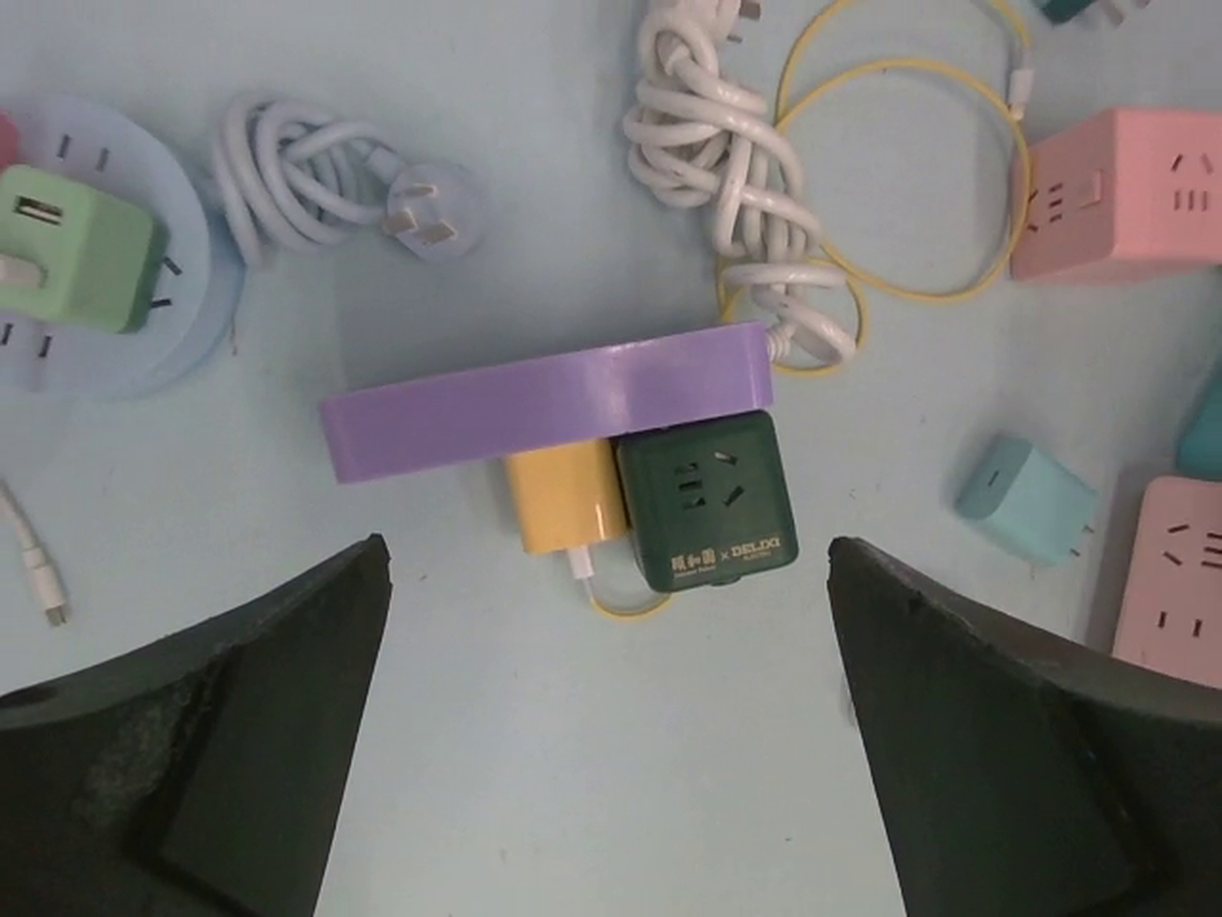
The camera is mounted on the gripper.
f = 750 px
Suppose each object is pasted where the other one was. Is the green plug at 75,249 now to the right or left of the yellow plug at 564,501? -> Right.
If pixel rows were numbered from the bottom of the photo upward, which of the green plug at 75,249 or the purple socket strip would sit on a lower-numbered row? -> The purple socket strip.
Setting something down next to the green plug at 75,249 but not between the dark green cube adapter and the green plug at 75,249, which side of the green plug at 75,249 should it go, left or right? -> Left.
